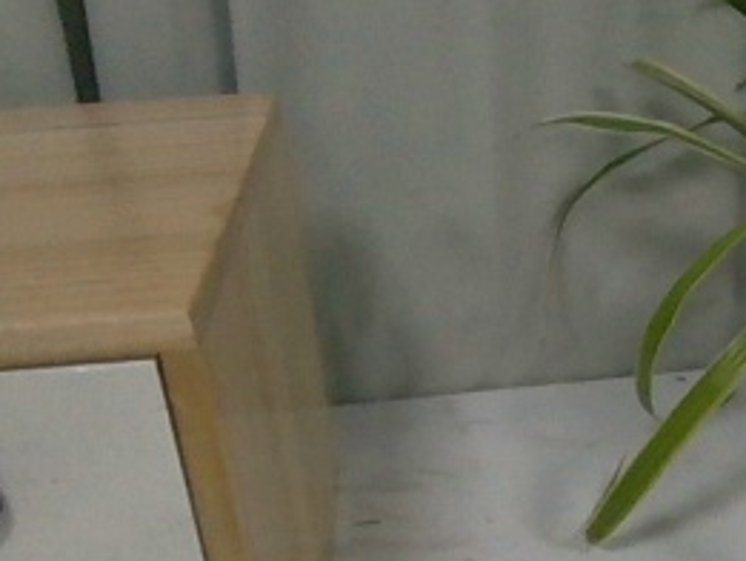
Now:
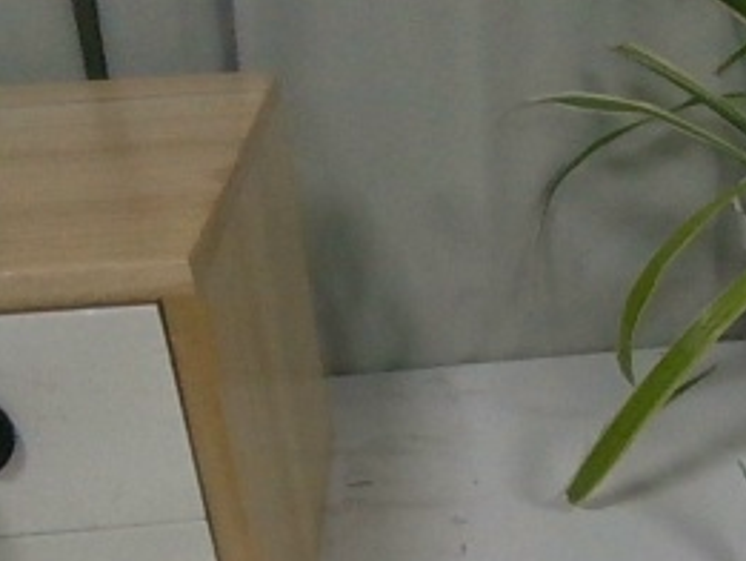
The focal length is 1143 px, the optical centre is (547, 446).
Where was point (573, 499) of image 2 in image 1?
[592, 538]
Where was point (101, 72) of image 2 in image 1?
[92, 93]
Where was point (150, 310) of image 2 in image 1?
[147, 366]
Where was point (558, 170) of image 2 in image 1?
[572, 190]
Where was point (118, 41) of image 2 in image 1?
[110, 59]
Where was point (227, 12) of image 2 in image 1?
[225, 29]
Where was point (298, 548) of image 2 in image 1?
out of view
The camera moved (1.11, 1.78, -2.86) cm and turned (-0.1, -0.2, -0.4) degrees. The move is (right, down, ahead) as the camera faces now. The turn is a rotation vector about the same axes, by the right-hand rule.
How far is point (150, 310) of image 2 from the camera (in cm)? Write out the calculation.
Same point in image 1: (147, 366)
Lens distortion: small
Corrected for the turn = (147, 366) rotated by (0.1, 0.2, 0.4) degrees = (152, 361)
Parallax in y = 361 - 310 = 51 px
Pixels from centre = 361 - 446 = -85 px
Depth = (focal length · move down - pixels from centre · move ahead) / parallax = (1143 · 1.78 - (-85) · (-2.86)) / 51 = (2034.54 - 243.1) / 51 = 1791.44 / 51 = 35.1 cm
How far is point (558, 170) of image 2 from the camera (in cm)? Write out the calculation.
Same point in image 1: (572, 190)
Lens distortion: small
Corrected for the turn = (572, 190) rotated by (0.1, 0.2, 0.4) degrees = (578, 188)
Parallax in x = 578 - 558 = 20 px
Pixels from centre = 578 - 547 = 31 px
Depth = (focal length · move right - pixels from centre · move ahead) / parallax = (1143 · 1.11 - 31 · (-2.86)) / 20 = (1268.73 - (-88.66)) / 20 = 1357.39 / 20 = 67.9 cm
